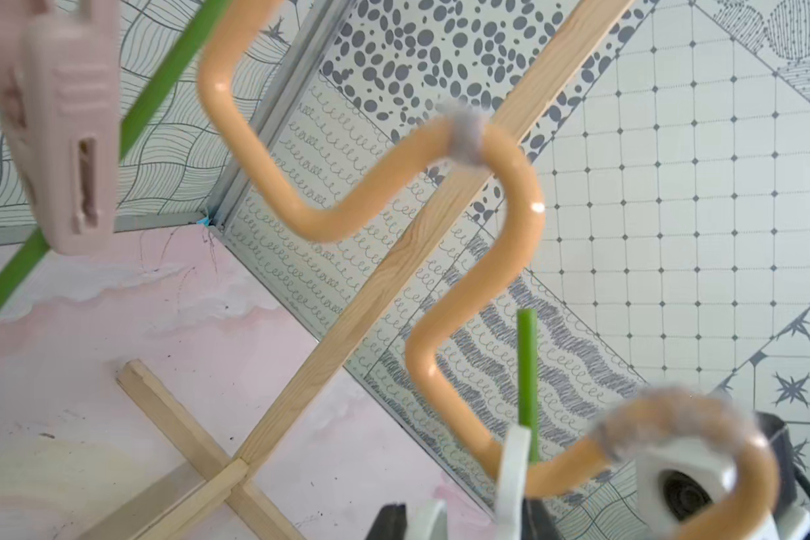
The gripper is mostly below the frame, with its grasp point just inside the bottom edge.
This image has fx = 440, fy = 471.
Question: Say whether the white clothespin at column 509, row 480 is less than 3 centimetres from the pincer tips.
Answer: yes

